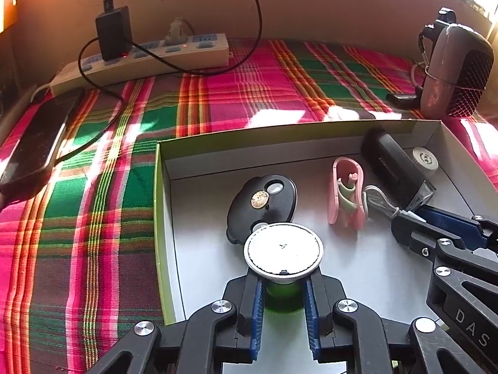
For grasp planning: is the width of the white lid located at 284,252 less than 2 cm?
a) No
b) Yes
a)
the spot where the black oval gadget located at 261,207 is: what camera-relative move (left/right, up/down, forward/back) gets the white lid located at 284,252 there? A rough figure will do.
Left by 1 cm; up by 2 cm; forward by 3 cm.
